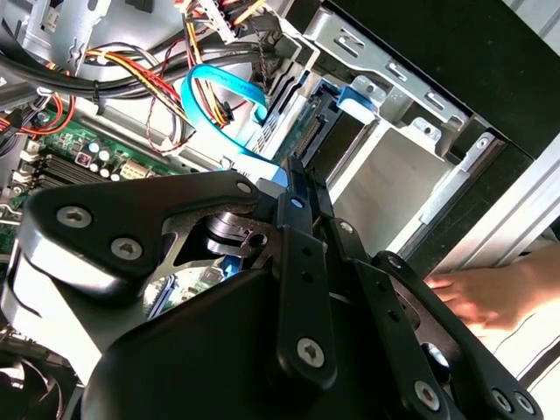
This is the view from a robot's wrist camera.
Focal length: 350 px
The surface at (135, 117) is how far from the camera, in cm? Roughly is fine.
29 cm.
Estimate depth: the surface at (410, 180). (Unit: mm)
218 mm.
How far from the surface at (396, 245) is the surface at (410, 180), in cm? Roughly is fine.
6 cm.
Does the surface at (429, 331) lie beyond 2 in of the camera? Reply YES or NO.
YES.
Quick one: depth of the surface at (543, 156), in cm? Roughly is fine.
36 cm.
